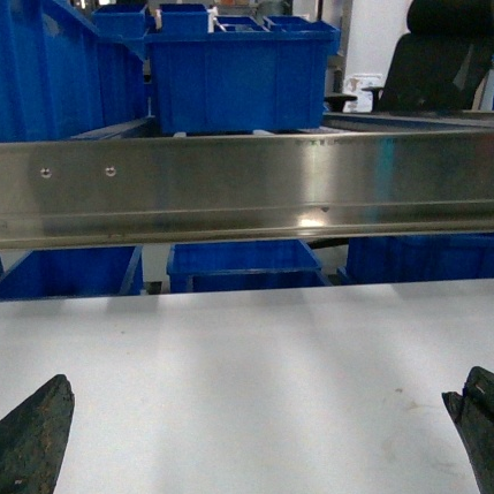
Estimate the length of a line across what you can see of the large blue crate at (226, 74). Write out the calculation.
Real span ≈ 31.1 cm
Opposite edges: (152, 76), (324, 72)
Span in pixels = sqrt((324 - 152)^2 + (76 - 72)^2) = 172 px
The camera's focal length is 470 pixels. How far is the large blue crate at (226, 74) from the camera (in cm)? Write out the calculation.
Depth = focal length * real span / span in pixels = 470 * 31.1 / 172 = 85.0 cm
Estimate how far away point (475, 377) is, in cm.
9.7
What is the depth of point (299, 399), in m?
0.39
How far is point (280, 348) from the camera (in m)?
0.45
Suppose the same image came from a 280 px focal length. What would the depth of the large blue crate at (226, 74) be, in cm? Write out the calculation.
Depth = focal length * real span / span in pixels = 280 * 31.1 / 172 = 50.6 cm
